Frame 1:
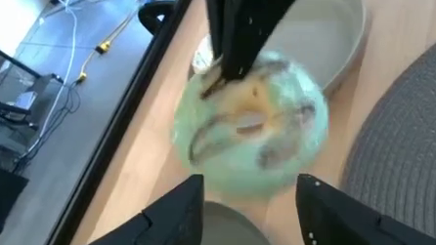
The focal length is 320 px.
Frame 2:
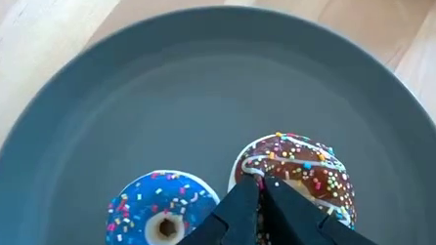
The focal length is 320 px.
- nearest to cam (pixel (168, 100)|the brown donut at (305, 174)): The brown donut at (305, 174).
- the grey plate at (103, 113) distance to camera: 0.15 m.
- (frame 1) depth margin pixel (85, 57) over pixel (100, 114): 0.79 m.
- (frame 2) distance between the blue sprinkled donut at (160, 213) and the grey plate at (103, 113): 0.06 m.
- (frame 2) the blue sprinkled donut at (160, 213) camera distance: 0.12 m.
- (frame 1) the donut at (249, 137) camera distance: 0.15 m.
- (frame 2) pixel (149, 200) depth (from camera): 0.12 m.
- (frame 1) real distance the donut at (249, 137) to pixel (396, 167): 0.12 m.
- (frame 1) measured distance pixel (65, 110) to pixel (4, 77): 1.51 m.
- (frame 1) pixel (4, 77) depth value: 3.73 m.
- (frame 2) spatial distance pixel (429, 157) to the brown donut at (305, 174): 0.06 m.
